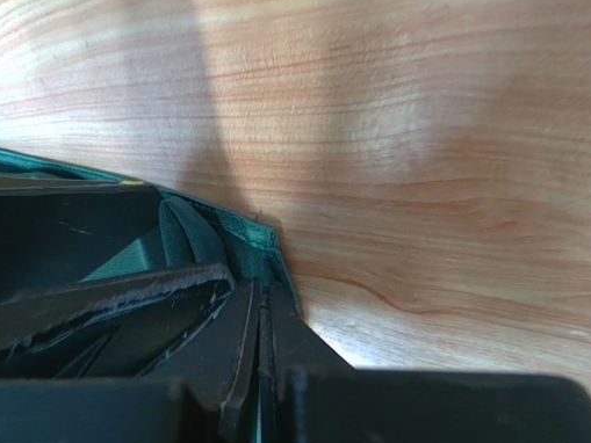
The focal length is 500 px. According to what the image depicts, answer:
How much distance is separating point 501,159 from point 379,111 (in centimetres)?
2.6

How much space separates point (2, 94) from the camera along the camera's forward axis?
216 millimetres

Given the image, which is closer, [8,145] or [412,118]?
[412,118]

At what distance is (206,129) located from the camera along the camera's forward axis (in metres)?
0.143

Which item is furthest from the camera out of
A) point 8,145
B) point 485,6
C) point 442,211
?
point 8,145

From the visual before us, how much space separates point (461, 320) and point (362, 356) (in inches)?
1.37

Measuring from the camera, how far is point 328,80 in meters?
0.113

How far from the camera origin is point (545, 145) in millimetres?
92

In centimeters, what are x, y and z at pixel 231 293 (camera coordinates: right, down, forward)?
(-1.7, 1.9, 12.8)

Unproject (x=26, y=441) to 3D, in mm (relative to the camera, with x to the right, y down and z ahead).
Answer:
(-17, 14, 30)

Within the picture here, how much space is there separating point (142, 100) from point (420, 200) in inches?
3.73

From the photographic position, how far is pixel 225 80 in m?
0.131

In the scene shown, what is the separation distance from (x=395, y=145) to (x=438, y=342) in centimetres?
5.0

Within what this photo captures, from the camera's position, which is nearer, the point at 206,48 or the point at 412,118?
the point at 412,118

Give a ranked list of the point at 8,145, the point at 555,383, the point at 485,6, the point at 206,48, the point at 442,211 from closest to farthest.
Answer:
the point at 555,383, the point at 485,6, the point at 442,211, the point at 206,48, the point at 8,145

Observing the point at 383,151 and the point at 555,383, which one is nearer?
the point at 555,383

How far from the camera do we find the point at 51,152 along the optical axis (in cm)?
21.0

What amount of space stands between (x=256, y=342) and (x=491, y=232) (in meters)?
0.052

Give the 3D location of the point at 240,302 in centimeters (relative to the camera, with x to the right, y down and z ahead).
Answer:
(-1.3, 2.0, 12.1)

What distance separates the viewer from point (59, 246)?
142 mm

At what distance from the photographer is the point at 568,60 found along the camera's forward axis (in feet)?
0.276

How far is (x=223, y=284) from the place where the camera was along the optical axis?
136 mm

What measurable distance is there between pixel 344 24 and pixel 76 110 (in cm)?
12.2
